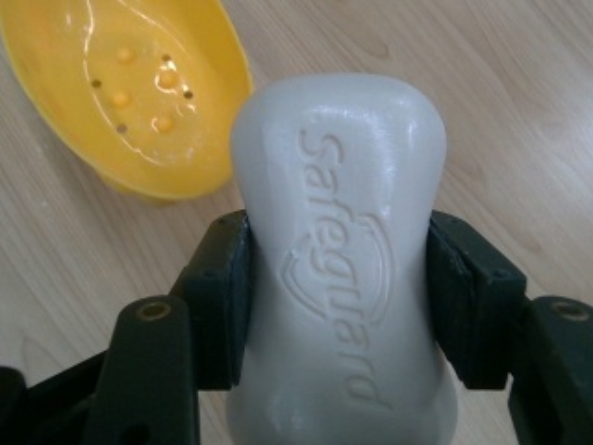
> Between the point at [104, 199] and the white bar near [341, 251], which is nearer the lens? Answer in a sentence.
Of the white bar near [341, 251] and the point at [104, 199], the one in front from the camera's view is the white bar near [341, 251].
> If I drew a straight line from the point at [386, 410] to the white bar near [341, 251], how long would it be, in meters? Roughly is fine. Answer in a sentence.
Between the point at [386, 410] and the white bar near [341, 251], the distance is 0.03 meters.
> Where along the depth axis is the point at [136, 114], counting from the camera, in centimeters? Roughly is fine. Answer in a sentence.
The camera sees the point at [136, 114] at a depth of 17 centimeters.
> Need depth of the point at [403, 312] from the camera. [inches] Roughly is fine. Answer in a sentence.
The point at [403, 312] lies at roughly 3 inches from the camera.
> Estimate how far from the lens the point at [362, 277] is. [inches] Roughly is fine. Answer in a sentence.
Along the camera's viewing axis, the point at [362, 277] is 3 inches out.
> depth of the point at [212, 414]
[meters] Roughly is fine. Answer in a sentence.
The depth of the point at [212, 414] is 0.17 meters.
